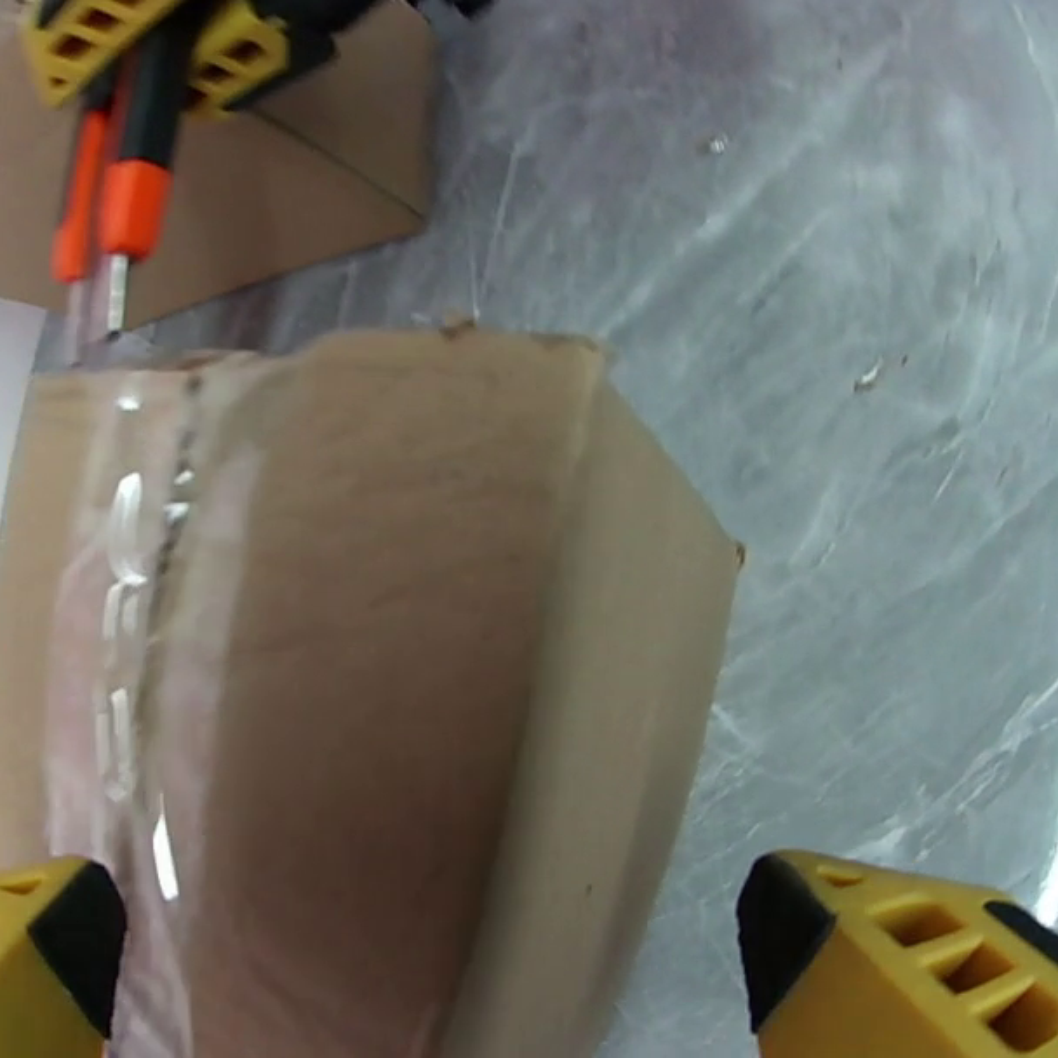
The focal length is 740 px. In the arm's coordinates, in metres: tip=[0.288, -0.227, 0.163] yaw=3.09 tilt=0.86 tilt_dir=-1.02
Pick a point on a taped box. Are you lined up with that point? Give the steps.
Taped box: pixel (348, 696)
Where the gripper would land if lowered straight down: (453, 904)
Gap right in the image: about -0.009 m
Gap up in the image: about 0.029 m
Image right, in the arm's axes = (cos(yaw), sin(yaw)) = (cos(3.09), sin(3.09)) = (-0.999, 0.052)
Image up, in the arm's axes = (-sin(yaw), cos(yaw)) = (-0.052, -0.999)
Move = gap right * image right + gap up * image up = -0.009 * (-0.999, 0.052) + 0.029 * (-0.052, -0.999) = (0.007, -0.029) m
Goal = tip + move = (0.288, -0.227) + (0.007, -0.029) = (0.295, -0.256) m
Distance to move = sqrt(0.007^2 + (-0.029)^2) = 0.030 m
Lined up (within 0.02 m)? 0.030 >= 0.02, so no
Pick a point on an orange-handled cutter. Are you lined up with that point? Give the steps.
Orange-handled cutter: pixel (131, 192)
Where the gripper would land if lowered straight down: (453, 904)
Gap right in the image: about -0.063 m
Gap up in the image: about 0.126 m
Image right, in the arm's axes = (cos(yaw), sin(yaw)) = (cos(3.09), sin(3.09)) = (-0.999, 0.052)
Image up, in the arm's axes = (-sin(yaw), cos(yaw)) = (-0.052, -0.999)
Move = gap right * image right + gap up * image up = -0.063 * (-0.999, 0.052) + 0.126 * (-0.052, -0.999) = (0.056, -0.129) m
Goal = tip + move = (0.288, -0.227) + (0.056, -0.129) = (0.344, -0.356) m
Distance to move = sqrt(0.056^2 + (-0.129)^2) = 0.141 m
Lined up (within 0.02 m)? 0.141 >= 0.02, so no
